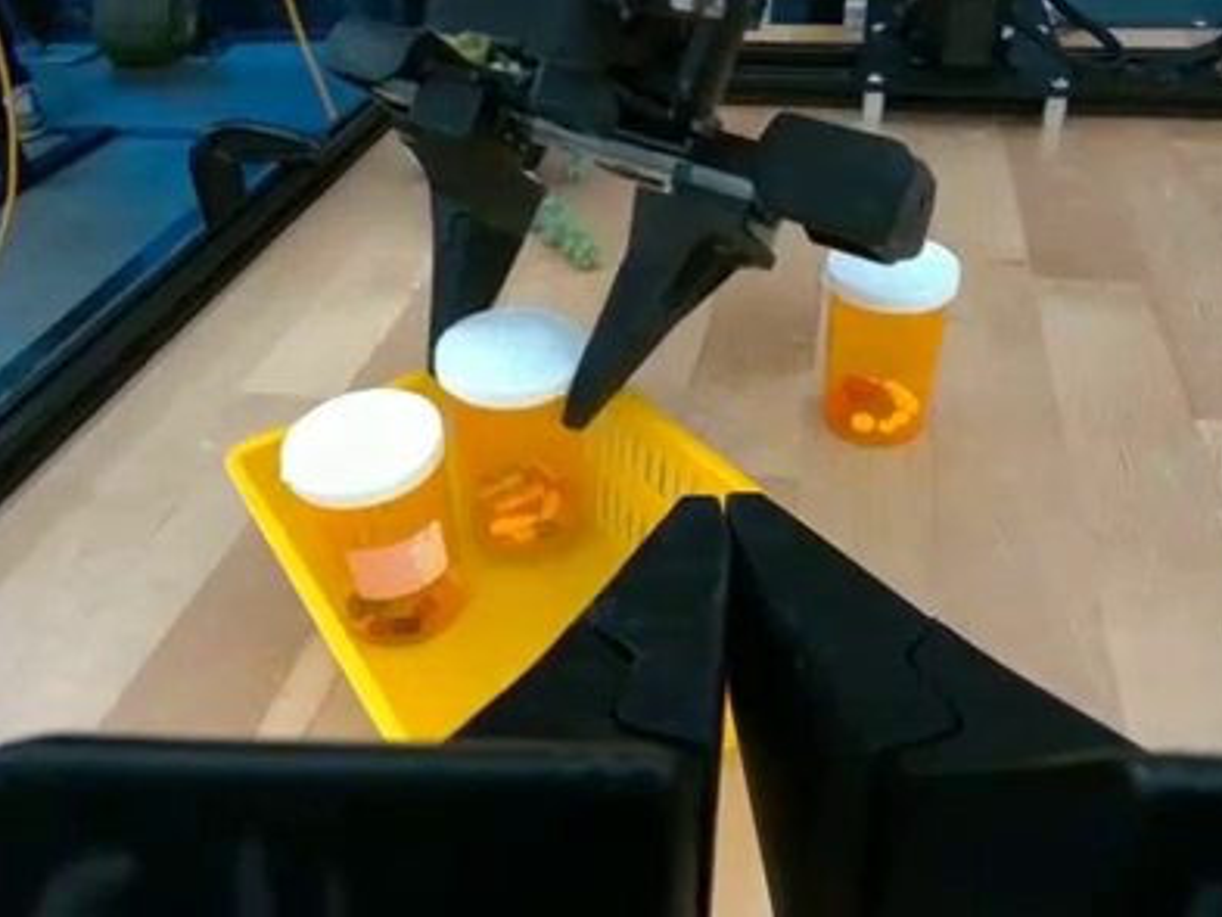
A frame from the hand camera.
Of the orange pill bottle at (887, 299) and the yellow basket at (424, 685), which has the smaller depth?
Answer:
the yellow basket
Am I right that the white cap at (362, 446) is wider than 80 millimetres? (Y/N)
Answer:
N
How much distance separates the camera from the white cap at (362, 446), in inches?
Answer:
11.0 inches
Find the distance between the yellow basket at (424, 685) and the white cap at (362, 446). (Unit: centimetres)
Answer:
7.3 centimetres
